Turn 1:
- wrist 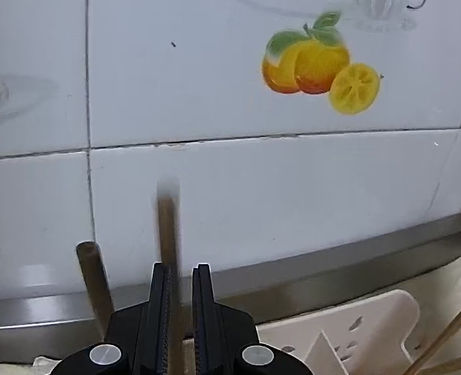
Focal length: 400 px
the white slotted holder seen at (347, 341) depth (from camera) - 26 centimetres
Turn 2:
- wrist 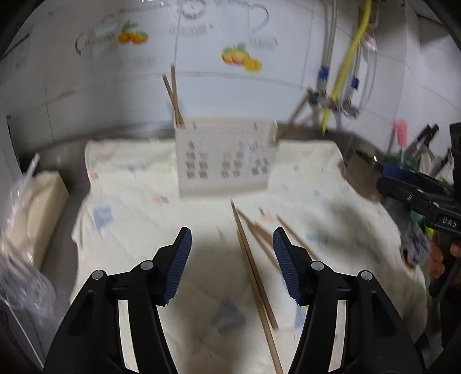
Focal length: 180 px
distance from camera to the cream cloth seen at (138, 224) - 27 centimetres
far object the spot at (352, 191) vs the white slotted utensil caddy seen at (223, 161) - the spot at (352, 191)
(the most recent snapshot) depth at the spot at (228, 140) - 28 centimetres
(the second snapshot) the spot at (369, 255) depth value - 25 centimetres
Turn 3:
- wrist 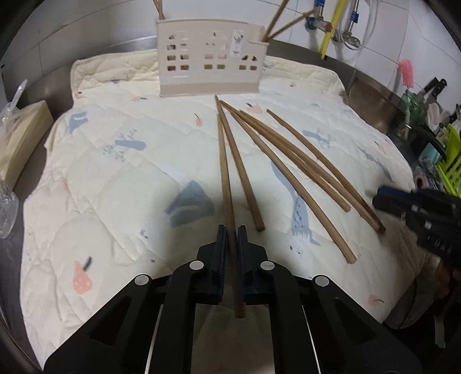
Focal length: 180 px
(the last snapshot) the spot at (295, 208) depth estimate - 15 centimetres
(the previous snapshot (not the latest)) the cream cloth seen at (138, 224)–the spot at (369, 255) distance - 43 centimetres
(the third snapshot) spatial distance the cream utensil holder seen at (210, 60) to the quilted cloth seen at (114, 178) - 23 centimetres
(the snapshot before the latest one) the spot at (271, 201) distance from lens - 36 centimetres
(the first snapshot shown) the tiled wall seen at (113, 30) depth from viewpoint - 18 centimetres
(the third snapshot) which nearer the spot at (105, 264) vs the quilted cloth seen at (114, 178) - the spot at (105, 264)
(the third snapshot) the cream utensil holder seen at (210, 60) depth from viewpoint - 24 centimetres
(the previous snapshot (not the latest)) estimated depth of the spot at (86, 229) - 22 centimetres
